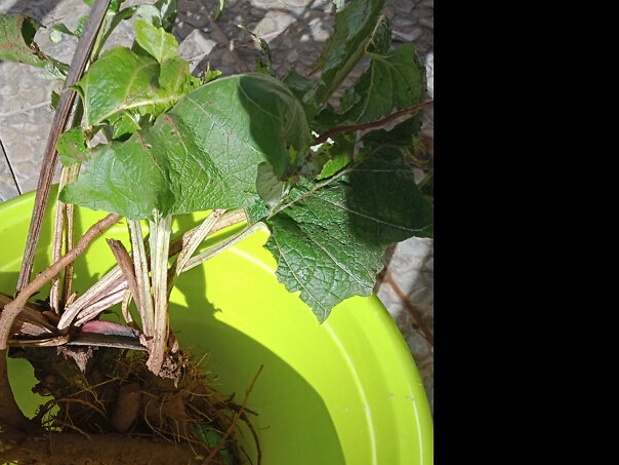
For this image, determine the depth of the leaf with holes at pixel [198, 152].
Answer:
0.563 m
